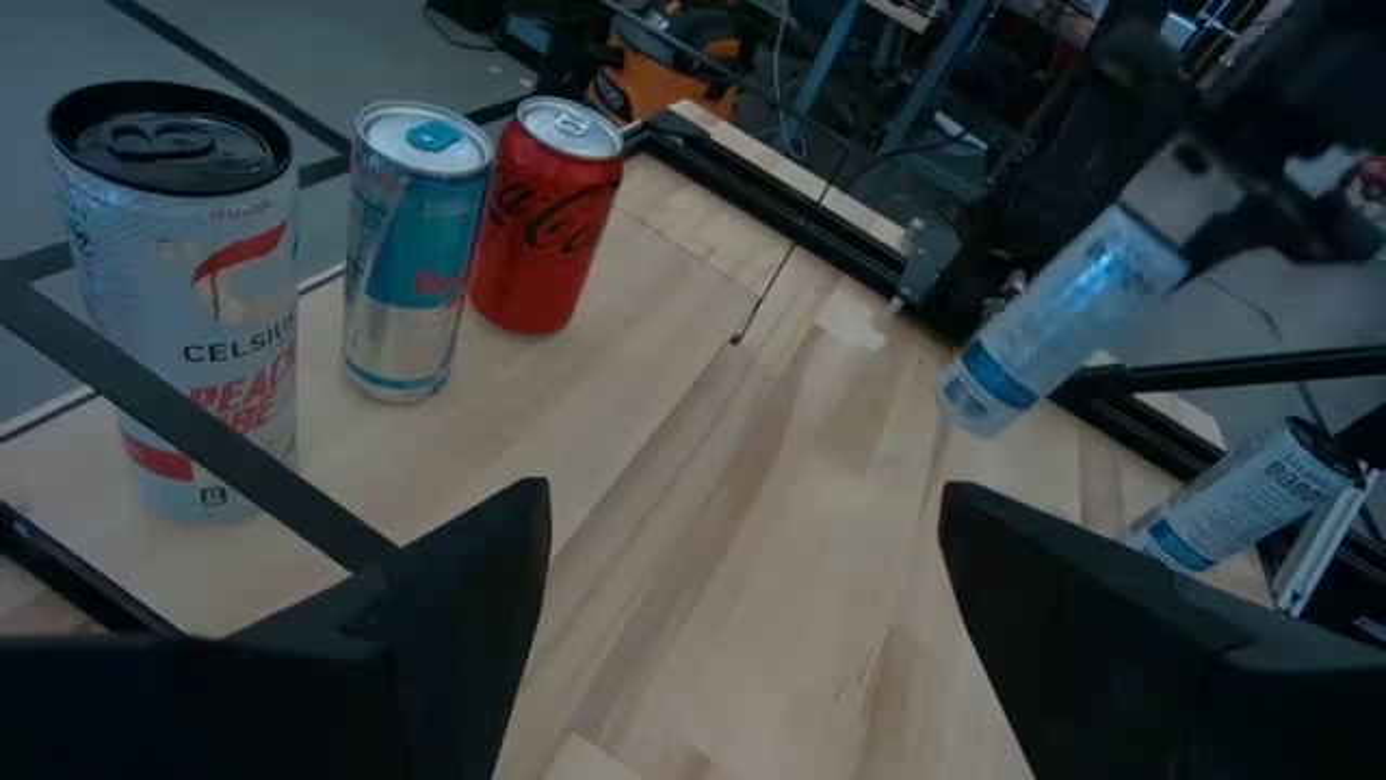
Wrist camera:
Which lies at a shorter distance from the camera: the blue-silver can at <421, 154> or the white can at <1283, 475>? It looks like the blue-silver can is nearer.
How broad is the blue-silver can at <421, 154>? I need it in centimeters. Maybe 4.9 cm.
How long is the blue-silver can at <421, 154>, measured along its longest visible side? I need it in centimeters. I'd guess 14.0 cm.
Roughly how far is the blue-silver can at <421, 154> from the white can at <1283, 475> in the actual scene? I need it in centimeters. ~56.5 cm
